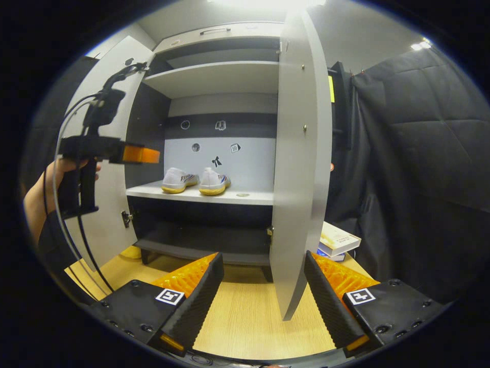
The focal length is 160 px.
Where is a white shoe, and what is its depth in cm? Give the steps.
Position in the image: (215, 182)
Edges: (200, 177), (224, 190)
Size in the image = √((224 - 200)² + (190 - 177)²) = 27 px
True size ≈ 7.2 cm
Distance from the camera = focal length × true size / size in the image = 160 × 7.2 / 27 = 42.7 cm
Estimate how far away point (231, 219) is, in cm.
66.2
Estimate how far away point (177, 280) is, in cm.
8.5
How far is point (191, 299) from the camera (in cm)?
6.4
